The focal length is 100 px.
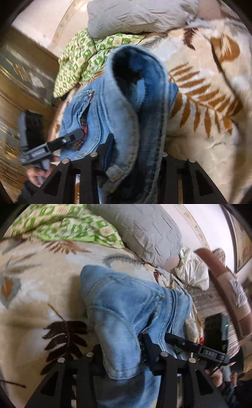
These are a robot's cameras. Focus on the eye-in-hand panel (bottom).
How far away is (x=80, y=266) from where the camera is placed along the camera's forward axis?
0.17 meters

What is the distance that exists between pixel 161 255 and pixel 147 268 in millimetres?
90

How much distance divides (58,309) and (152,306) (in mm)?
129

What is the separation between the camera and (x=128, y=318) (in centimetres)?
9.6

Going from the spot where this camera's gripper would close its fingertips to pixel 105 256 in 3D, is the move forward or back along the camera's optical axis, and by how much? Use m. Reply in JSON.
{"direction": "forward", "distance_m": 0.114}

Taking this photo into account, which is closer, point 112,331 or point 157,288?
point 112,331

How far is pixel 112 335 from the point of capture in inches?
3.15

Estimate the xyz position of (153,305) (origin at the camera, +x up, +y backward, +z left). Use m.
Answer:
(0.008, -0.127, -0.038)

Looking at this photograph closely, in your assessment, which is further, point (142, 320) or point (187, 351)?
point (187, 351)

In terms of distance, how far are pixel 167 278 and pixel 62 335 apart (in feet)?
1.76

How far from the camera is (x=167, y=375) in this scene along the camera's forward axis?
5.1 cm

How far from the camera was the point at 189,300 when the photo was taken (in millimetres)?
166

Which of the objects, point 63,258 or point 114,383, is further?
point 63,258

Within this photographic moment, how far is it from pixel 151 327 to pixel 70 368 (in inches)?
4.23

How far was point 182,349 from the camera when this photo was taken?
149mm

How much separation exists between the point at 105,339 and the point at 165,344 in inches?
4.44

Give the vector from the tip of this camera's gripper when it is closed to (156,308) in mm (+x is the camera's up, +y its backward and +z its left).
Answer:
(40, 0, -44)

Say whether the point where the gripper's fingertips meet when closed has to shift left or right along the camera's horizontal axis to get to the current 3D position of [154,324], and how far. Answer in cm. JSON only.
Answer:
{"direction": "right", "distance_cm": 3.9}

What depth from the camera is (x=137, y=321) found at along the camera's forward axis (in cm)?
11.3

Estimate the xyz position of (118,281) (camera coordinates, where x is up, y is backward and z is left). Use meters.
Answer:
(0.035, -0.105, 0.008)

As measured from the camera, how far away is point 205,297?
55.0 cm

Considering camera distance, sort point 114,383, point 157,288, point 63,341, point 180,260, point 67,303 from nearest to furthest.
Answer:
point 114,383 → point 63,341 → point 67,303 → point 157,288 → point 180,260

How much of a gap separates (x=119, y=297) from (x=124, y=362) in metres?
0.06

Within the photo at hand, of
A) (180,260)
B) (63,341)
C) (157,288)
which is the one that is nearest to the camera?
(63,341)

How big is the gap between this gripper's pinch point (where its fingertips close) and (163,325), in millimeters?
62

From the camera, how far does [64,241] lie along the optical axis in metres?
0.17

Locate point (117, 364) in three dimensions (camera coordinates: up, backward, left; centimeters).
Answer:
(-4.4, -7.2, 0.7)
